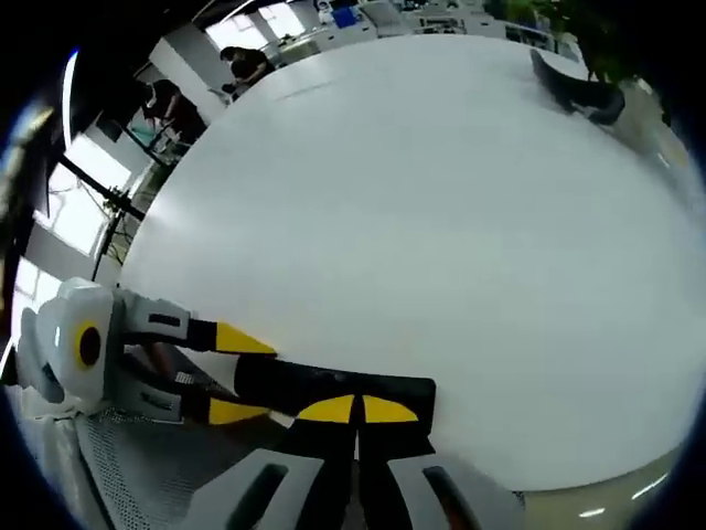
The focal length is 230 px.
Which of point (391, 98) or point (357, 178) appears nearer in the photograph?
point (357, 178)

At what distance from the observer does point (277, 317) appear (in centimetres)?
18.3

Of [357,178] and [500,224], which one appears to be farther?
[357,178]

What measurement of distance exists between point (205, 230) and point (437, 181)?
0.31 meters

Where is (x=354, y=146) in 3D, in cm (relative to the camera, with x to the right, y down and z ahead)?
(0.0, -15.8, 23.3)

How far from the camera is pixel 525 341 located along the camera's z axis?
115mm

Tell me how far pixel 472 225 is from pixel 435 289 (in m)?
0.06

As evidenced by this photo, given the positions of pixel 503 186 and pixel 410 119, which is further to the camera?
pixel 410 119

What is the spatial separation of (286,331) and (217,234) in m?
0.18

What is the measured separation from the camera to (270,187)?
0.26 metres

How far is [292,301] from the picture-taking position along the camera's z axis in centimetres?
18.3

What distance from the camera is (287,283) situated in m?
0.19

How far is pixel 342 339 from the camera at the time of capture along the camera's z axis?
0.519 ft

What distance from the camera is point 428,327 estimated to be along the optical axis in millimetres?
142

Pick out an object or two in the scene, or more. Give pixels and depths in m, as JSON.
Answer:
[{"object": "remote control", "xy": [331, 389], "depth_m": 0.132}]

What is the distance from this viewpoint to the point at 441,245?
15.8 centimetres

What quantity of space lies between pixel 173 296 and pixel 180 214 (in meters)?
0.21

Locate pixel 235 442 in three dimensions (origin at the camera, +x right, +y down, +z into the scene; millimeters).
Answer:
(-100, 132, 142)
